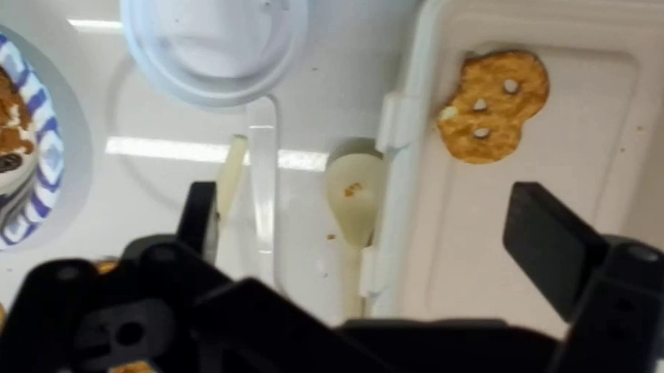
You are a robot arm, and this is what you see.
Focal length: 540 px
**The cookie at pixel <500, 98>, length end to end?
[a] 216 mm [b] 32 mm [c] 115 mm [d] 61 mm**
d

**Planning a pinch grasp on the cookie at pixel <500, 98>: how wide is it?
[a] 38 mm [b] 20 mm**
a

